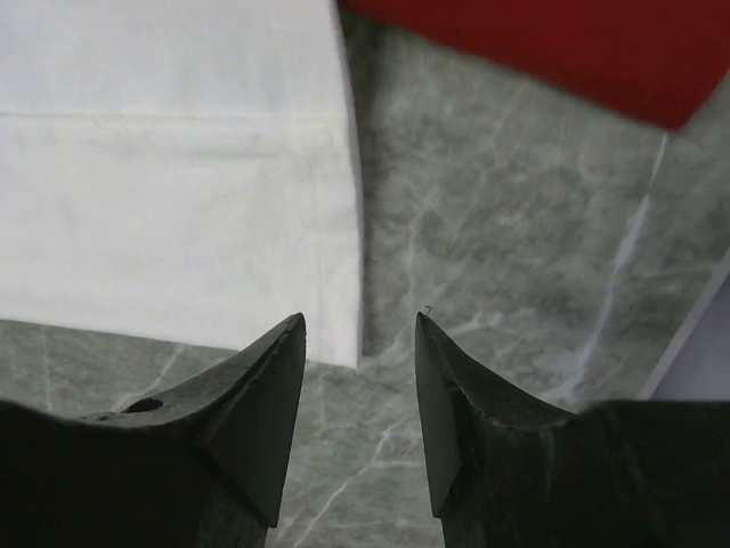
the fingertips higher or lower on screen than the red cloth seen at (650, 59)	lower
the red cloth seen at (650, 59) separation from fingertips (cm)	12.9
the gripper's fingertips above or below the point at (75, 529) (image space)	above
